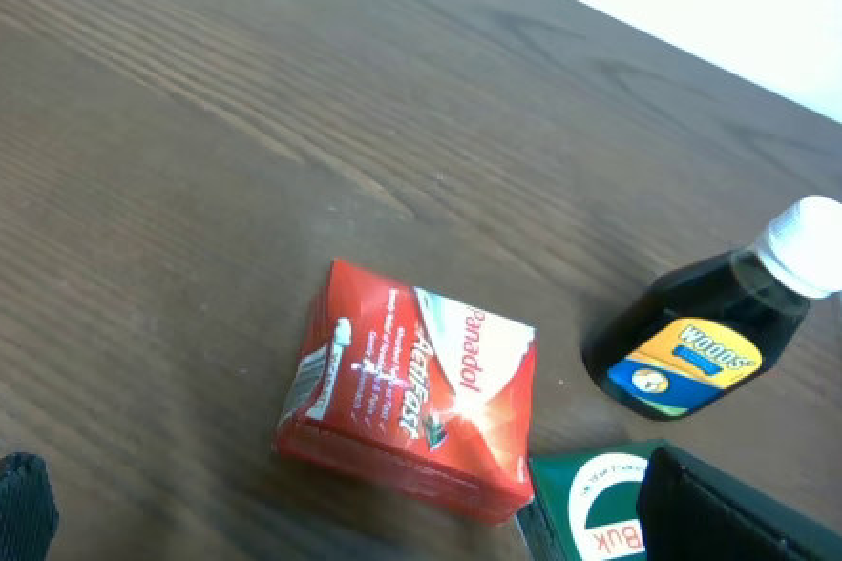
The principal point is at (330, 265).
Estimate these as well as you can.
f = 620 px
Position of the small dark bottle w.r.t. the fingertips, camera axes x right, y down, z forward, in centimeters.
(14.1, -0.5, 14.0)

